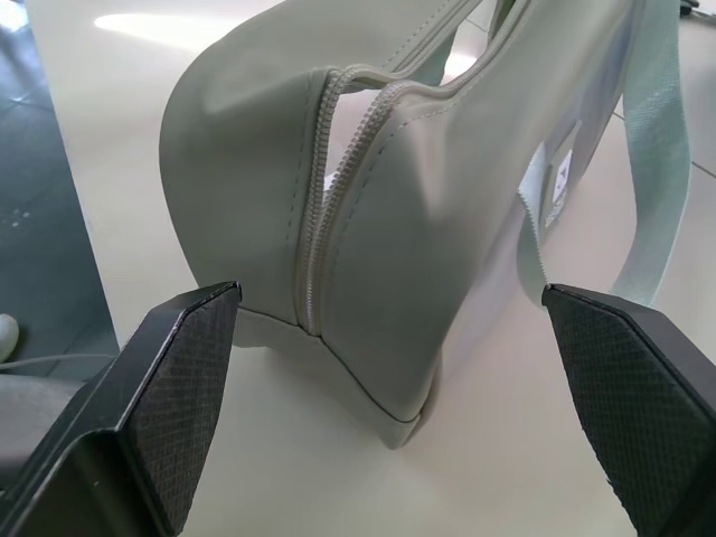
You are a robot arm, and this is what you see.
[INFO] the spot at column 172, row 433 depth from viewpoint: 2.6 inches
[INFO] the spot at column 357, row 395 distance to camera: 5.8 inches
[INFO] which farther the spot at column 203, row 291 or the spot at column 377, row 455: the spot at column 377, row 455
